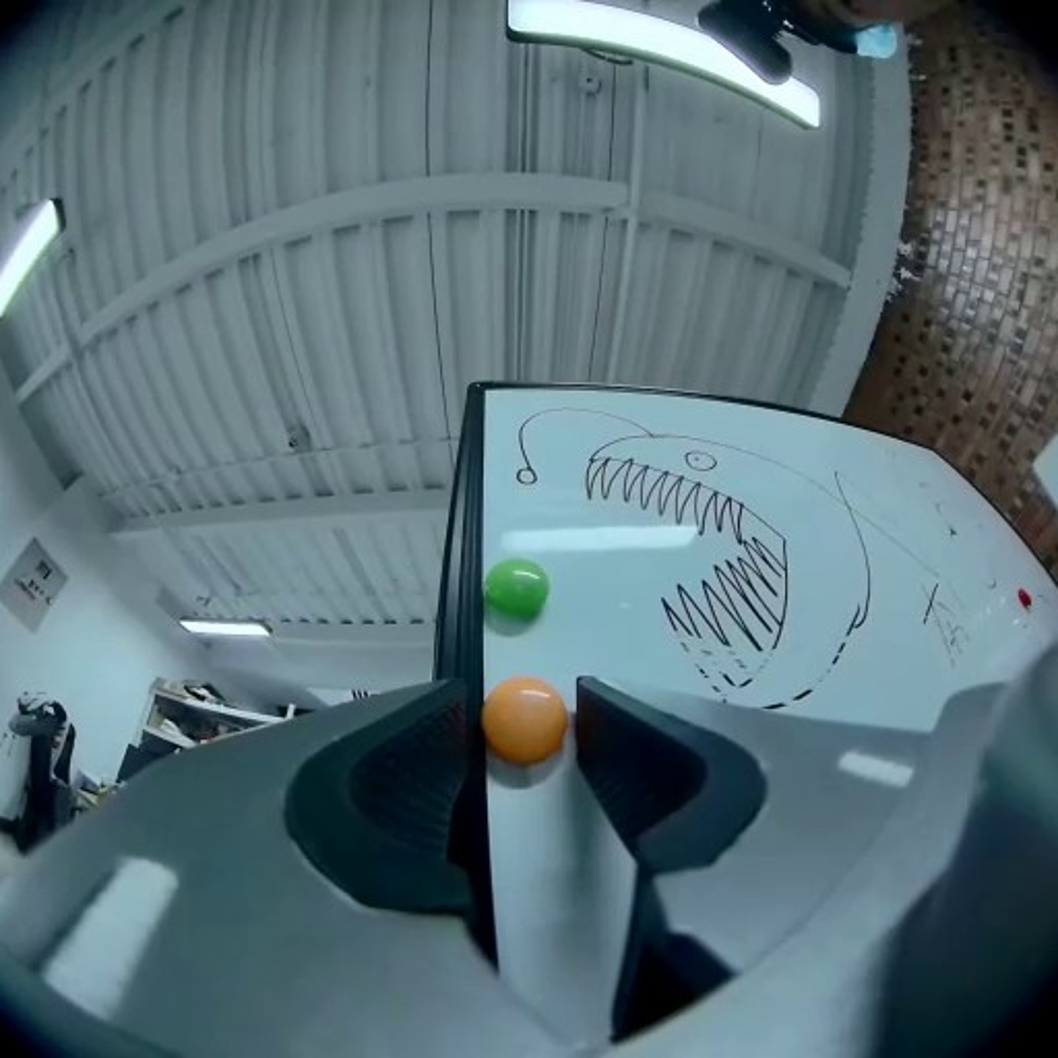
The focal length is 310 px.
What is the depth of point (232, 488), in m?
1.71
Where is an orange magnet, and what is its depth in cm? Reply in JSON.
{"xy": [523, 718], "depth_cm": 10.8}
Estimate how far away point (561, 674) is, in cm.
11.6
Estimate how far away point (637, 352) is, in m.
1.39
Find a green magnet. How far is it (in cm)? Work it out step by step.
Pixel: (515, 592)
Edges: (483, 582), (546, 595)
Size in the image = sqrt((546 - 483)^2 + (595 - 582)^2) = 64 px
Real size: about 2.9 cm
Depth = focal length * real size / size in the image = 310 * 2.9 / 64 = 14.0 cm
